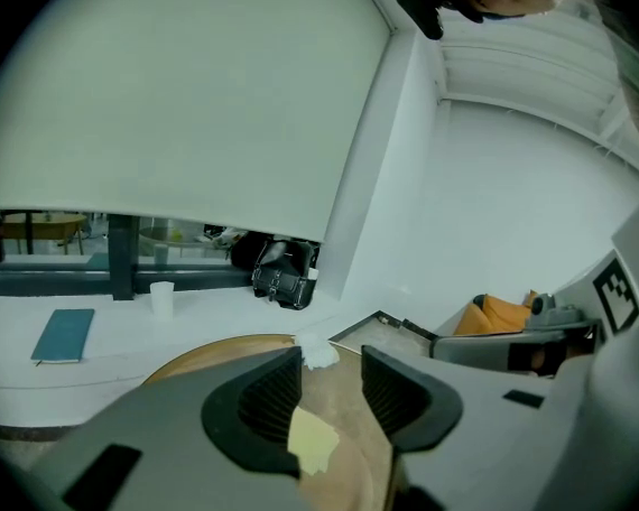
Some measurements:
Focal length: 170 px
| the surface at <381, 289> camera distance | 5 feet. |
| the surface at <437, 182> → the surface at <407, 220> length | 2 feet. |
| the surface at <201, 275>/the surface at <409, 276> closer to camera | The surface at <201, 275>. |
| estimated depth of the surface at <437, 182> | 5 feet. |
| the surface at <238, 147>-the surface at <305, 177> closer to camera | The surface at <238, 147>. |
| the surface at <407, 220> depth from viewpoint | 5 feet. |
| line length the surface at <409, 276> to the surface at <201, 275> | 6 feet. |
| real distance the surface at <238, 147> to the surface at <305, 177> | 1 foot. |
